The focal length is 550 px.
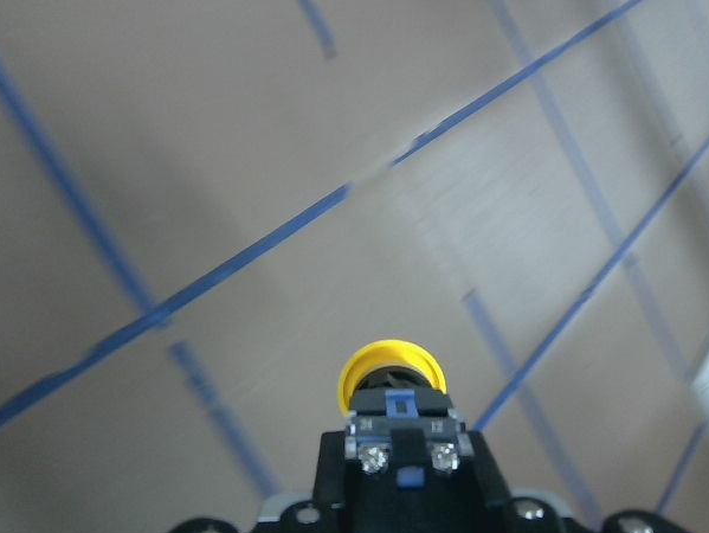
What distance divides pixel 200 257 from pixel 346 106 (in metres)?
0.192

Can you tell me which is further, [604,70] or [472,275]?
[604,70]

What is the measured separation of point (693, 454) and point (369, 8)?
634 millimetres

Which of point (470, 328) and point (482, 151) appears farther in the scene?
point (482, 151)

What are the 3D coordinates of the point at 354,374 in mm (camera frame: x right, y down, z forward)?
(0, 37, 187)

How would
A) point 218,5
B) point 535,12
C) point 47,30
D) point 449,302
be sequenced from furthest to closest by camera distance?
point 535,12 → point 449,302 → point 218,5 → point 47,30

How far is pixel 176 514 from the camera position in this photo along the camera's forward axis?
34.4cm

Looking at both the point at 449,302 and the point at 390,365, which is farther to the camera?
the point at 449,302

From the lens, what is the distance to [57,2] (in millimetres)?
364

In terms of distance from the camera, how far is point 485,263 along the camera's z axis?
53.4cm

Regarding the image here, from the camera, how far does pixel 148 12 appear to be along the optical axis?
397mm

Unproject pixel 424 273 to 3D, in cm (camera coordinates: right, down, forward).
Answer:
(6.2, 0.6, 49.0)

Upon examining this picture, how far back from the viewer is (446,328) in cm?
49.1

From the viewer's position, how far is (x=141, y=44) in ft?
1.279

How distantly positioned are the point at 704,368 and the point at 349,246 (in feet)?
1.782

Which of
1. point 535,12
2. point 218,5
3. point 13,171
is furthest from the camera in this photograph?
point 535,12

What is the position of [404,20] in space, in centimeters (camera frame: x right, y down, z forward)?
(4.9, -24.0, 53.5)

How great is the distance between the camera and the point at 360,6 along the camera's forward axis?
1.667 ft

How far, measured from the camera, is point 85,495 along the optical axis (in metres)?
0.320

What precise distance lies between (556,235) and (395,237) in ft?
0.730

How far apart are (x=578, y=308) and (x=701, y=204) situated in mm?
358

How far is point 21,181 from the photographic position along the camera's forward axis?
33.3cm

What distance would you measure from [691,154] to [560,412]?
1.640ft
